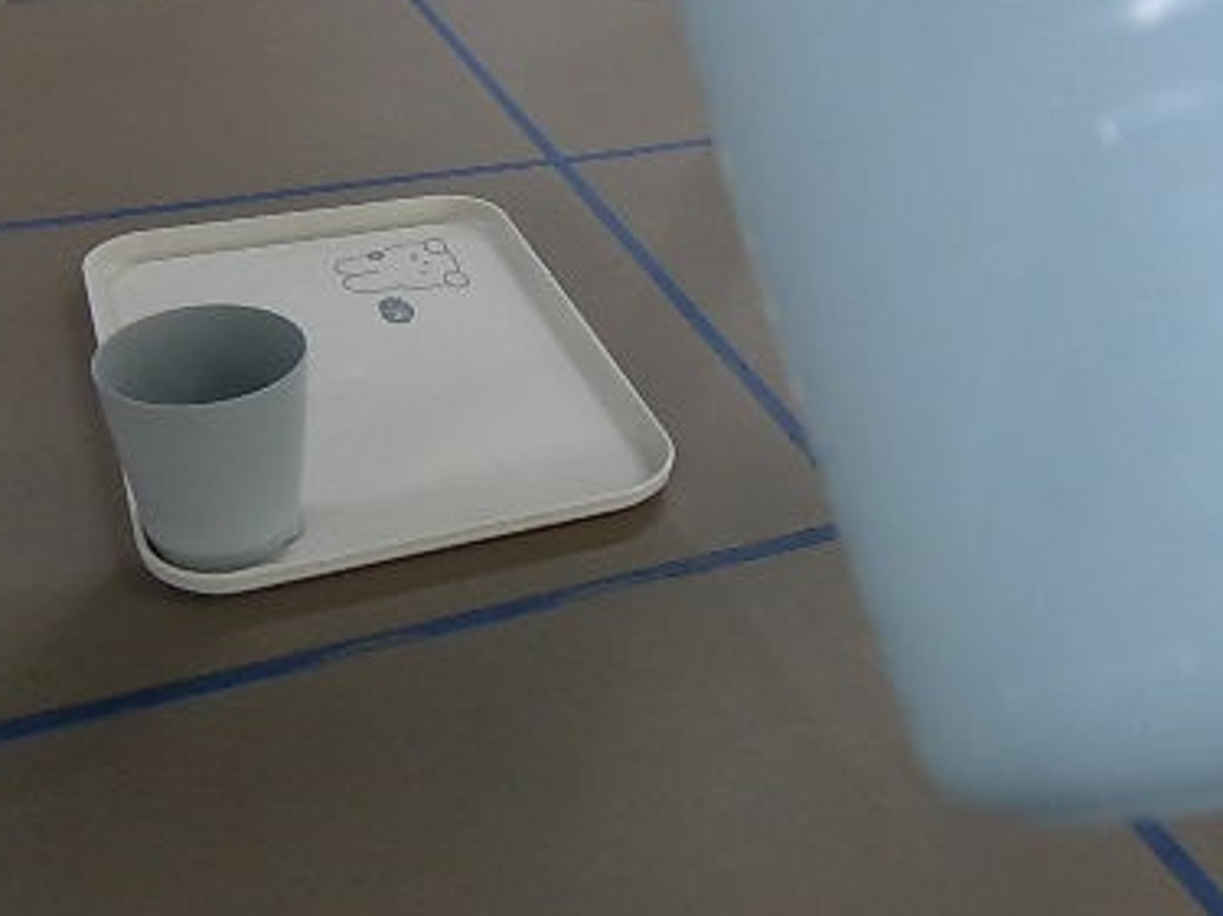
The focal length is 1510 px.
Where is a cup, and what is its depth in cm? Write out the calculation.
Location: (226, 480)
Endpoints: (198, 308), (198, 568)
Apparent size = 568 - 308 = 260 px
Physical size ~ 10.1 cm
Distance = focal length * physical size / apparent size = 1510 * 10.1 / 260 = 58.7 cm
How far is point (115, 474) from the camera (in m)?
0.639
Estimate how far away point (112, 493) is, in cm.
62.6
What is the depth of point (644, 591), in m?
0.594
